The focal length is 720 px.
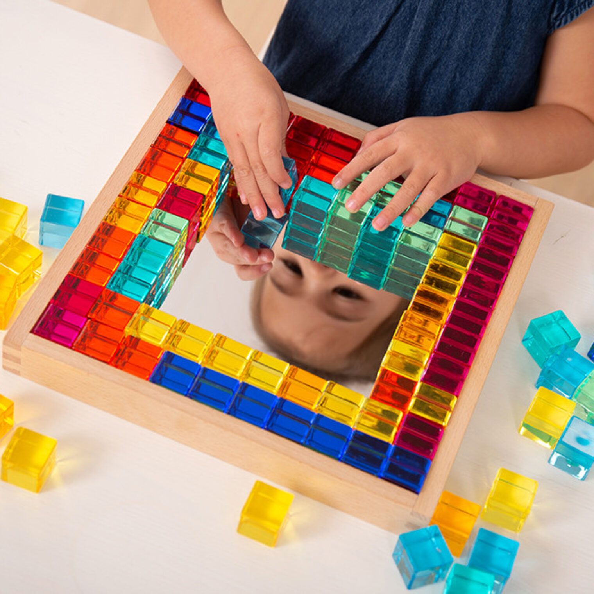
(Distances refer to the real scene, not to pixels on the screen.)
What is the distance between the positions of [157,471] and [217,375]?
104 millimetres

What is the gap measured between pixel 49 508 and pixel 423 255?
429 mm

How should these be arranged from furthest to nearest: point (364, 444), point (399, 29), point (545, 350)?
point (399, 29) > point (545, 350) > point (364, 444)

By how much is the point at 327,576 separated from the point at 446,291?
0.29m

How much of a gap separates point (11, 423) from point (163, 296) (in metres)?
0.18

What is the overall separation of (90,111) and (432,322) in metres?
0.47

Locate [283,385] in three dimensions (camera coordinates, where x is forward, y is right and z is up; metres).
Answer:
(0.63, -0.01, -0.08)

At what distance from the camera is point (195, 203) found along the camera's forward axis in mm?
710

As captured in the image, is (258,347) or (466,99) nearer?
(258,347)

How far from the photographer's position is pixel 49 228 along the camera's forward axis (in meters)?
0.73

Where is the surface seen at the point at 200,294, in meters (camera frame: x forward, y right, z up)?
(0.71, -0.10, 0.00)

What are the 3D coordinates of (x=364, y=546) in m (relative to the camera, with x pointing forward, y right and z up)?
(0.64, 0.06, -0.22)

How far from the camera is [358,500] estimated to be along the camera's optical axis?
0.62 metres

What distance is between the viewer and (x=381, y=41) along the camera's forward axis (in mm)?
956

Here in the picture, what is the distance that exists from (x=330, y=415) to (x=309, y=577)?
0.45ft

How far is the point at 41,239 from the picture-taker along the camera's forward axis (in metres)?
0.74

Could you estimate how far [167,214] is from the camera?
2.28 ft

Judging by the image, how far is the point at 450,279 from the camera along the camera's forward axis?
0.72m

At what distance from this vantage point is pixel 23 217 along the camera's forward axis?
0.73 m

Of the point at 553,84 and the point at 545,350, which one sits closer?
the point at 545,350

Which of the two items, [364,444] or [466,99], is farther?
[466,99]

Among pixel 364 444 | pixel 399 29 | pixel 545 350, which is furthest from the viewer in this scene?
pixel 399 29

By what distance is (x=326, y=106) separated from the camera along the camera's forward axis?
3.40 feet
